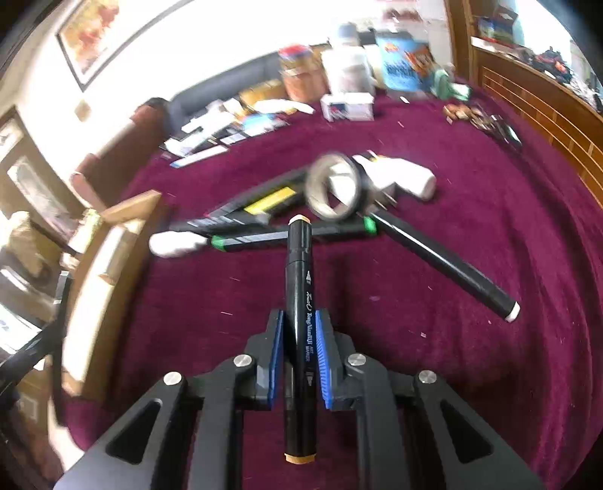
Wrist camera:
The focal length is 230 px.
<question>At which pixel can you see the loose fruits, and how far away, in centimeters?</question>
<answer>not in view</answer>
